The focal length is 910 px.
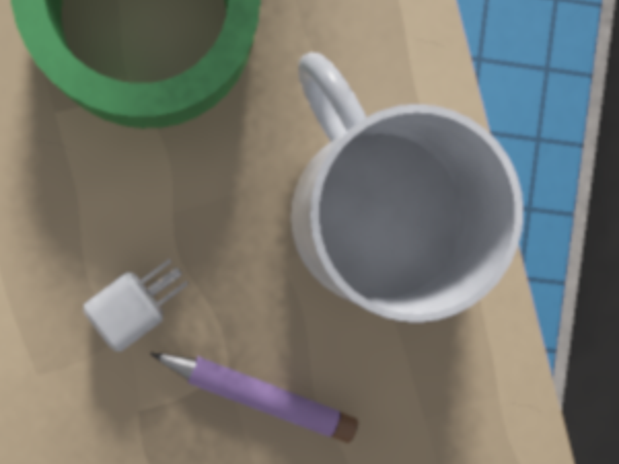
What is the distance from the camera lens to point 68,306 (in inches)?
17.04

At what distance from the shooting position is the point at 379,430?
0.449 m

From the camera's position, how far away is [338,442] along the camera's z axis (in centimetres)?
44.7

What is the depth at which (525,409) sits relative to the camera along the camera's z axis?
45.8 centimetres

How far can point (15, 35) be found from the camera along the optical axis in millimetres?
430

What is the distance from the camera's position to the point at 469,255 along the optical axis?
1.369ft

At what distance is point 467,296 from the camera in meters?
0.371

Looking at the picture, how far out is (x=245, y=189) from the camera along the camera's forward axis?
442mm
